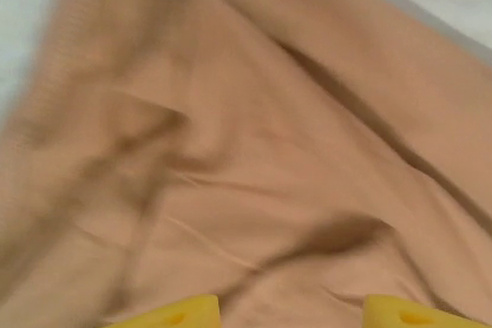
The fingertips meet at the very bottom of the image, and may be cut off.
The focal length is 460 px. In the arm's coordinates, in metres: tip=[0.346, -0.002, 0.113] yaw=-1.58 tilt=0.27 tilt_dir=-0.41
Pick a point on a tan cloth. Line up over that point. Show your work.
Tan cloth: at (240, 130)
Going straight down, the gripper lands at: (263, 181)
Offset right in the image ≈ -0.009 m
Offset up in the image ≈ 0.021 m
Image right, in the arm's axes = (cos(yaw), sin(yaw)) = (cos(-1.58), sin(-1.58)) = (-0.009, -1.000)
Image up, in the arm's axes = (-sin(yaw), cos(yaw)) = (1.000, -0.009)
Move = offset right · image right + offset up · image up = -0.009 · (-0.009, -1.000) + 0.021 · (1.000, -0.009) = (0.021, 0.009) m
New position = tip + move = (0.346, -0.002) + (0.021, 0.009) = (0.367, 0.007) m
Length of the move = √(0.021² + 0.009²) = 0.023 m
Lined up before the move (within 0.02 m)? 0.023 ≥ 0.02, so no
